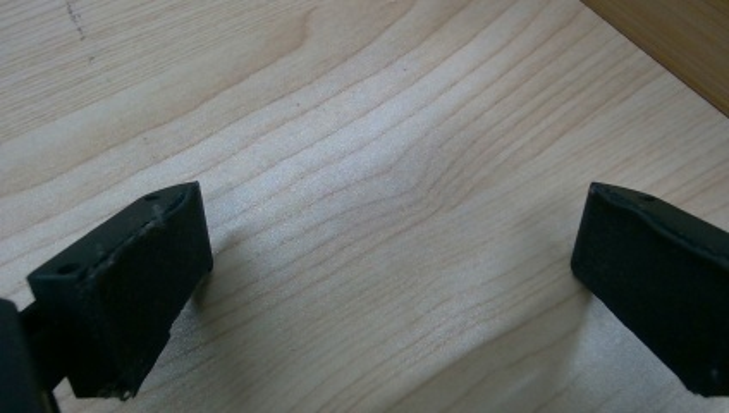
does pixel (x=621, y=107) sit further than 2 in away from the lens
A: No B: Yes
=> B
does pixel (x=692, y=43) sit further than 10 in away from the lens
A: Yes B: No
=> B
does pixel (x=427, y=326) sit further than 2.8 in away from the lens
A: No B: Yes
=> B
does pixel (x=693, y=147) sit further than 2 in away from the lens
A: Yes B: No
=> A
